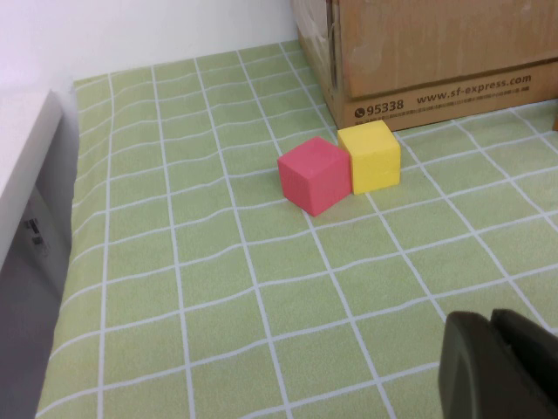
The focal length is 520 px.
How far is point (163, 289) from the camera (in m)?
0.34
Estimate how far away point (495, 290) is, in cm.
30.6
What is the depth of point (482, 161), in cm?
39.5
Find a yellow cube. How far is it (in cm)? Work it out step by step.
Pixel: (372, 147)
Opposite edges: (364, 124), (380, 188)
Span in pixels = sqrt((380 - 364)^2 + (188 - 124)^2) = 66 px
Actual span: about 4.8 cm
Distance = focal length * actual span / span in pixels = 520 * 4.8 / 66 = 37.8 cm
